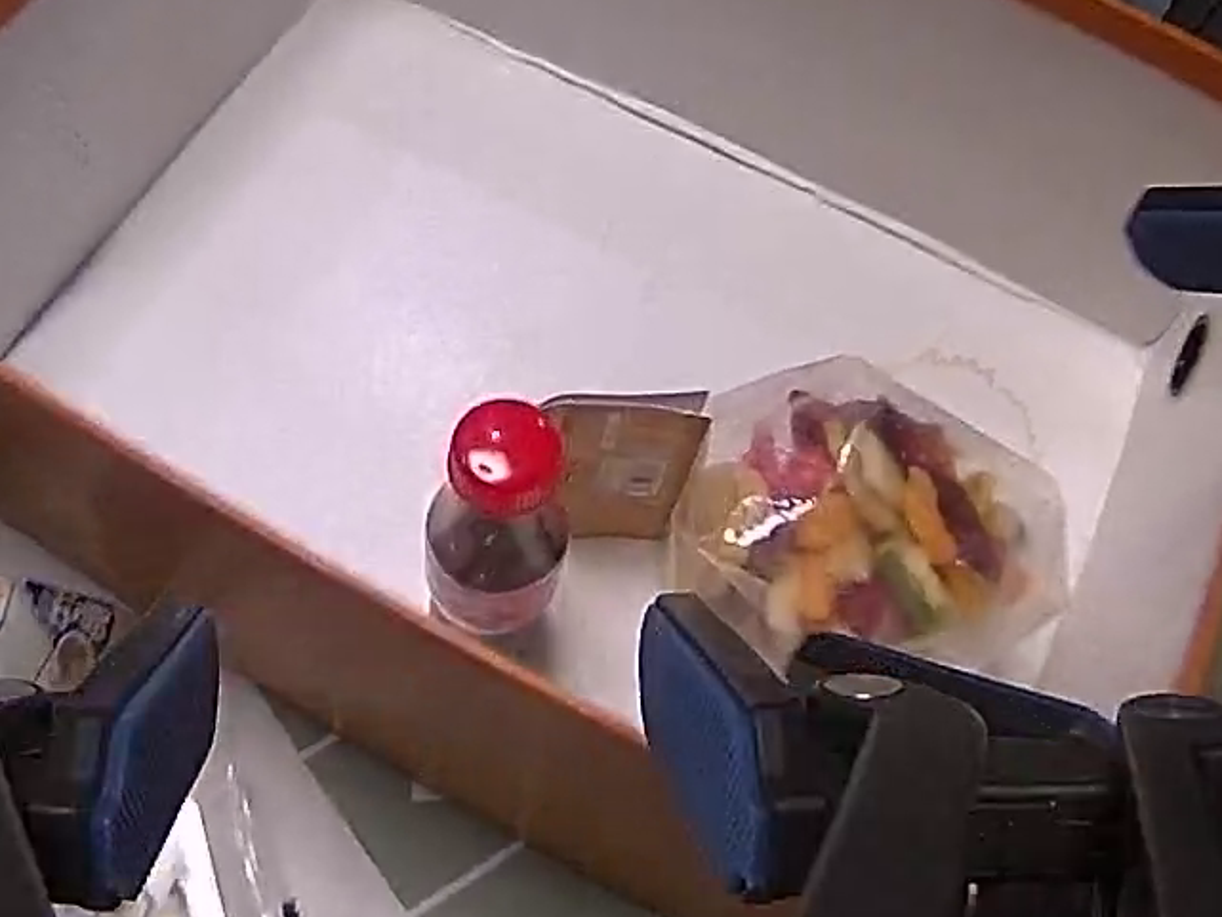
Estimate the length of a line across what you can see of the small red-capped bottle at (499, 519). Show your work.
Physical span ~ 3.0 cm
Edge pixels: (431, 503), (568, 537)
Span in pixels = sqrt((568 - 431)**2 + (537 - 503)**2) = 141 px
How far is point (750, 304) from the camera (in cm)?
40.0
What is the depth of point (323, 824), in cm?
32.3
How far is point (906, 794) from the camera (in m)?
0.086
